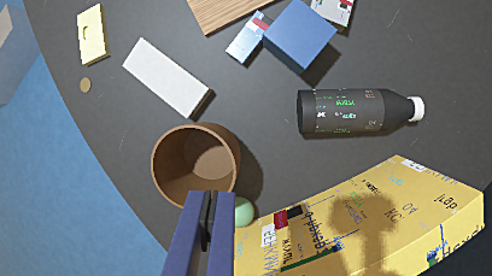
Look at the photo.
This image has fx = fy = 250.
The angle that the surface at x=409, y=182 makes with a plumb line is 0°.
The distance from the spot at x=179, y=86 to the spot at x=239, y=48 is 3 inches.
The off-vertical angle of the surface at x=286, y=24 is 90°.
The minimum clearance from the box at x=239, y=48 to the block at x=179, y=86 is 2 inches.
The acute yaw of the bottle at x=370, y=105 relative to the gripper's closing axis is 4°.
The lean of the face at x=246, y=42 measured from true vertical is 89°.
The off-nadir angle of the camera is 9°.
